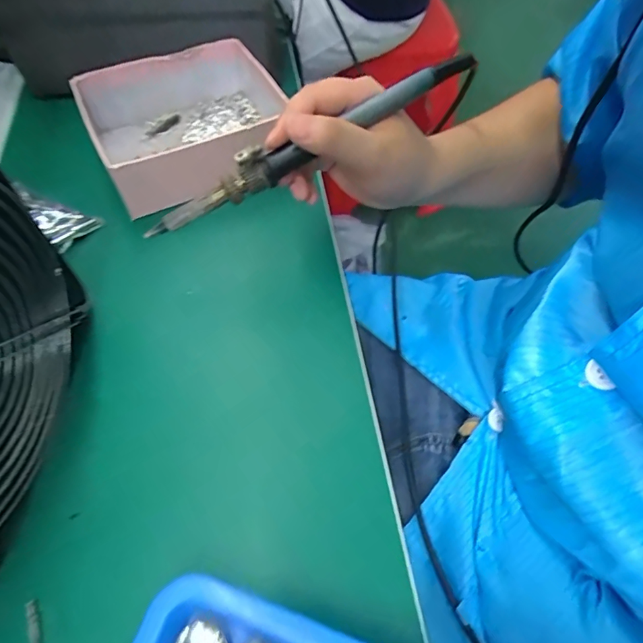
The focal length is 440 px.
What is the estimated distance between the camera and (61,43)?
43.4cm

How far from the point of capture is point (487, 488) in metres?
0.336

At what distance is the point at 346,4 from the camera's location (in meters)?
0.746

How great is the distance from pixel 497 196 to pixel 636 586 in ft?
0.935

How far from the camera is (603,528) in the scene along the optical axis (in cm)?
24.5

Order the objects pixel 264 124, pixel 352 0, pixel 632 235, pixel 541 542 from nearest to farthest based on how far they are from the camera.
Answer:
pixel 632 235 → pixel 541 542 → pixel 264 124 → pixel 352 0

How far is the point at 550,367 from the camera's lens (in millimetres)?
284

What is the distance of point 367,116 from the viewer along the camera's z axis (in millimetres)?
285

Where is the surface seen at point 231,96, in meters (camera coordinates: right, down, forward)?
(-0.093, -0.234, 0.457)

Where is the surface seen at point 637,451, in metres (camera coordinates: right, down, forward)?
(0.181, 0.075, 0.253)

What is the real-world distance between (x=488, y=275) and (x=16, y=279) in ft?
3.701

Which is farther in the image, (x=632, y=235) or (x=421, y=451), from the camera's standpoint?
(x=421, y=451)

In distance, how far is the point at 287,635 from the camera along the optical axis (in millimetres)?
226

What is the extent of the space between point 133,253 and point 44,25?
0.210m

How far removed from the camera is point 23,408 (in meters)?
0.256

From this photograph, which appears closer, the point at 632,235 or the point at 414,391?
the point at 632,235

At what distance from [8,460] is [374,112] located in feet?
0.984

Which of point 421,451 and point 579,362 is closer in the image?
point 579,362

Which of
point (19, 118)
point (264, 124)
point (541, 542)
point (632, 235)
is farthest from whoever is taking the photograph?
point (19, 118)

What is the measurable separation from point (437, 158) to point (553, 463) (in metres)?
0.217

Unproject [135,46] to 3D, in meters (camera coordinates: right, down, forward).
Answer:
(-0.195, -0.288, 0.462)

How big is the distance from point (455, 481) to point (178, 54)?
44.8 cm

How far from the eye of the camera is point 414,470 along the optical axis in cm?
38.6
